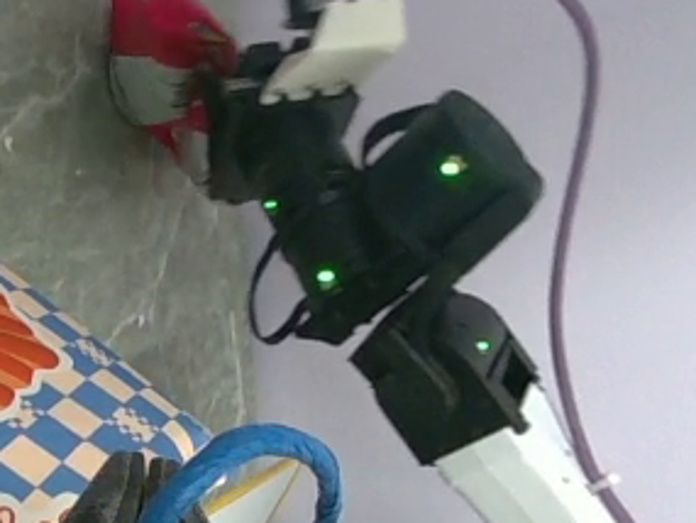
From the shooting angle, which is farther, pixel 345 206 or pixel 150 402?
pixel 345 206

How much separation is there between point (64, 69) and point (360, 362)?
332 millimetres

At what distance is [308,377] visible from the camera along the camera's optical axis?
0.965m

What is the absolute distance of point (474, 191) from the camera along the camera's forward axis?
1.501ft

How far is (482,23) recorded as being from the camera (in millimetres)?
892

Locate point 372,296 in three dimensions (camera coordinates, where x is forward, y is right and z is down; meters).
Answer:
(0.493, 0.011, 0.019)

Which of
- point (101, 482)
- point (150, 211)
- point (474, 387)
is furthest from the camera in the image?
point (150, 211)

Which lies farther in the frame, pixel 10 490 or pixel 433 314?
pixel 433 314

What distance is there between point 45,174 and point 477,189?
323mm

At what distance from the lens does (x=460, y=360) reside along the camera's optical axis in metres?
0.475

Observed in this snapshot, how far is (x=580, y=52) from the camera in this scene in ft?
2.842

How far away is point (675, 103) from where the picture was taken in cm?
84.3

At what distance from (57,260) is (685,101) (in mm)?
522

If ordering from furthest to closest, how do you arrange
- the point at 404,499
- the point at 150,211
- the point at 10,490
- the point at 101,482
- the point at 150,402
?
1. the point at 404,499
2. the point at 150,211
3. the point at 150,402
4. the point at 10,490
5. the point at 101,482

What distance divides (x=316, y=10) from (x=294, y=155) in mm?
80

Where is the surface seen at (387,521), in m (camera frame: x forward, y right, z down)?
(0.948, 0.038, 0.258)

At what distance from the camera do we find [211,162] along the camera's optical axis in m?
0.549

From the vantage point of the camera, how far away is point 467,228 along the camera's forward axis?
0.468 m

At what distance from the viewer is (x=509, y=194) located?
45.8 cm

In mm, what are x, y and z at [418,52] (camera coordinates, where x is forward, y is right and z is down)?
(913, 60, -188)

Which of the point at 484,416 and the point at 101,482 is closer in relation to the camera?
the point at 101,482

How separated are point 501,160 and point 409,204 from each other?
4.6 centimetres

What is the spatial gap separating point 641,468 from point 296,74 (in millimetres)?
538
